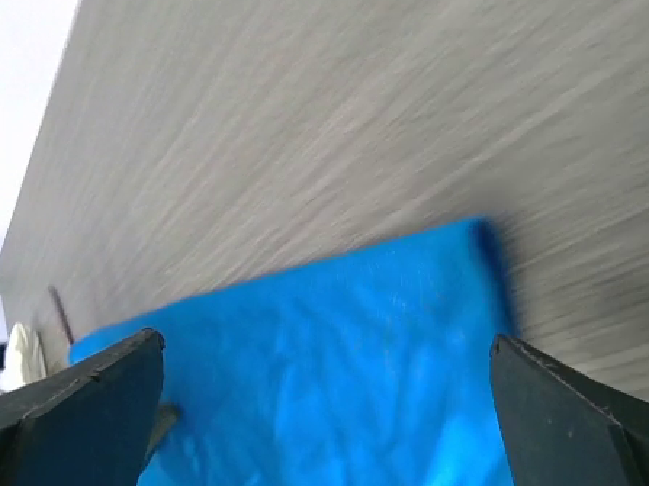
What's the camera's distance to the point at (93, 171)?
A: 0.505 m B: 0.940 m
A
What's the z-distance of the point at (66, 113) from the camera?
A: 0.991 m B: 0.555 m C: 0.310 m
B
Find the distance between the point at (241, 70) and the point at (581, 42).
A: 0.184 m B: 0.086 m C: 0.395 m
A
